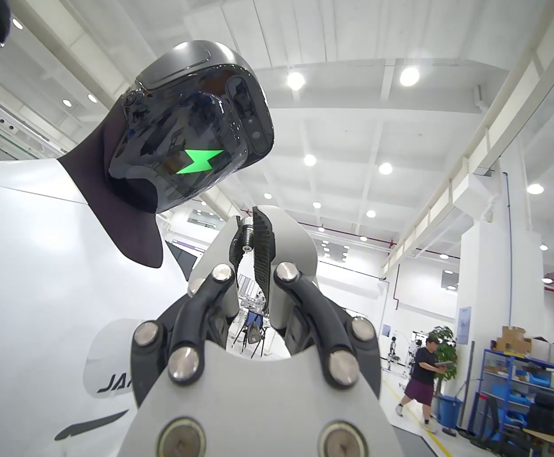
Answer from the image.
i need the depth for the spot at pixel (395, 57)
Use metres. That's 3.459 m.
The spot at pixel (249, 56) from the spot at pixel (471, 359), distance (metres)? That's roughly 7.476 m.
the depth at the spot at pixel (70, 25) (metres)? 4.009 m from the camera.
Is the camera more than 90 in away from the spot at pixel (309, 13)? Yes
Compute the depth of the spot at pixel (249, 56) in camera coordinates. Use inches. Close to 164.2 in.
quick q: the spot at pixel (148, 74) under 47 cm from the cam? Yes
